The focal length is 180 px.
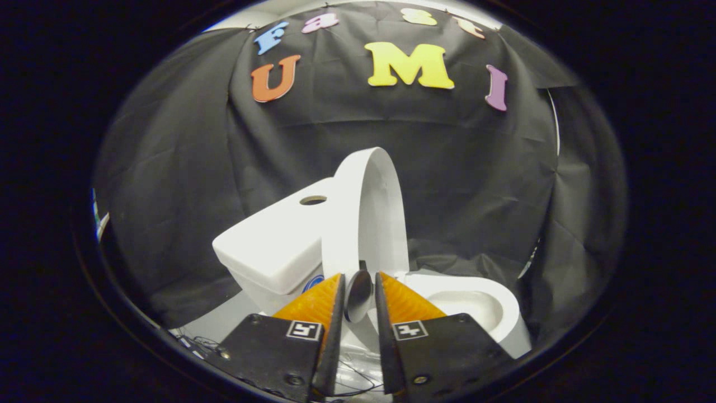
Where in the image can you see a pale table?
(224, 327)

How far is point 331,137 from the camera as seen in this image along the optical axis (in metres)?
0.869

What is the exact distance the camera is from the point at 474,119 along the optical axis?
0.674 metres

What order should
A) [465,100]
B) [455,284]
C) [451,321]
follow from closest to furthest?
1. [451,321]
2. [455,284]
3. [465,100]

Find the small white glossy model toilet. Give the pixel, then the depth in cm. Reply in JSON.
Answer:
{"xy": [481, 305], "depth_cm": 38.1}

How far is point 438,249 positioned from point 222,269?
1422 millimetres

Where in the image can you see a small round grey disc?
(358, 294)

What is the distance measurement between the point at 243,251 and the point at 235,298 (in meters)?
1.037

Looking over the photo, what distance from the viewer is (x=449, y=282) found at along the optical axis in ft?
1.402

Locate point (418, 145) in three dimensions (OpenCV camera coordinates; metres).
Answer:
(0.274, -0.329, 0.819)

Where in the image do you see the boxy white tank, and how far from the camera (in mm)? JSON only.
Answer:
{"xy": [274, 246], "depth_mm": 158}

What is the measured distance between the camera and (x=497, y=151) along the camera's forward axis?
0.721 metres

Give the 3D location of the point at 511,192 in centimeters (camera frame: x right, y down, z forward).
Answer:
(86.4, -7.4, 77.7)

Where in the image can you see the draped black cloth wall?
[184,168]

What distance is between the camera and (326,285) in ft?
0.387

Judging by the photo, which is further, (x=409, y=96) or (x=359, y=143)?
(x=359, y=143)

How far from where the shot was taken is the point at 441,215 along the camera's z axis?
3.245 feet

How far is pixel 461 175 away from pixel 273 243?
0.944 metres

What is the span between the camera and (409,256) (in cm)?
118.3

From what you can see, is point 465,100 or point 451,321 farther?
point 465,100

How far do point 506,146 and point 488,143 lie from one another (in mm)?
122

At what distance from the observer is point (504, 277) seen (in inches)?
31.68

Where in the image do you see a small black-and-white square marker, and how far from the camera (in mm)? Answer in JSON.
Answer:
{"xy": [305, 329], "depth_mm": 61}
